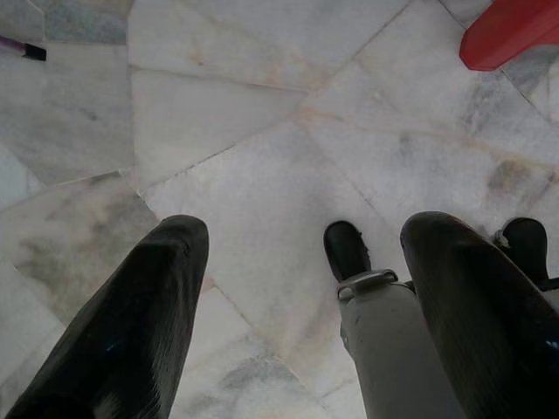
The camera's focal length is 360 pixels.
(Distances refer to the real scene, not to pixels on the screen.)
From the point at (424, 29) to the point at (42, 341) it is 96.5 centimetres.
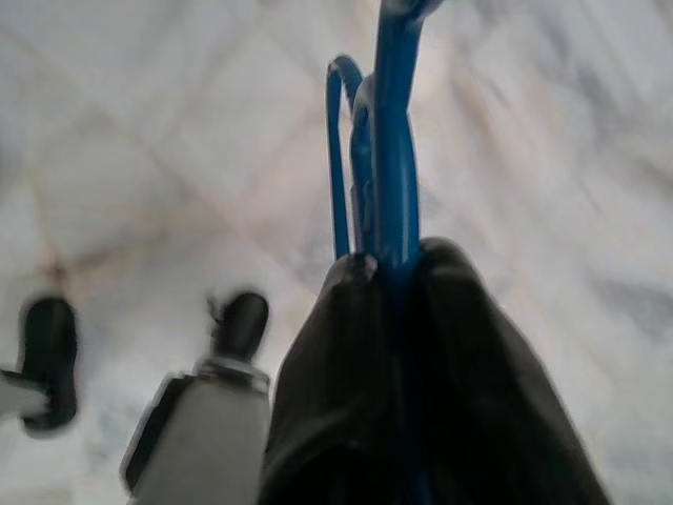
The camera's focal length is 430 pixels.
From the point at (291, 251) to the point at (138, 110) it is 31.3 centimetres.
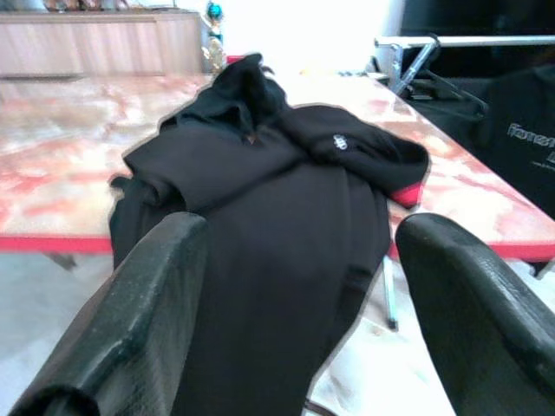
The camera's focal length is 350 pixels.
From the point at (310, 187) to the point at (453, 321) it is 25.2 centimetres.
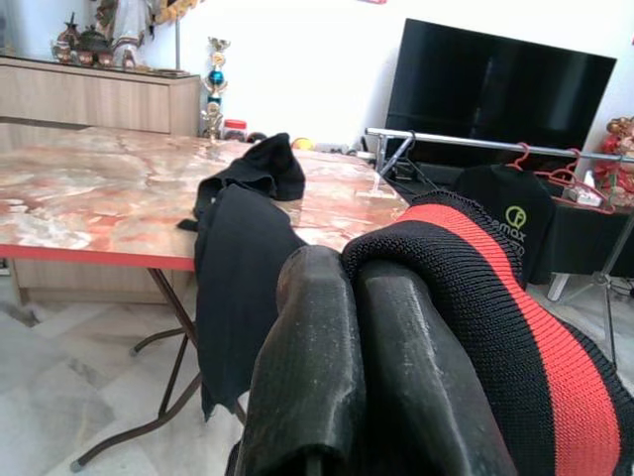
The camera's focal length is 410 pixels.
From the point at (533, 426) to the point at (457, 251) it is 3.8 centimetres.
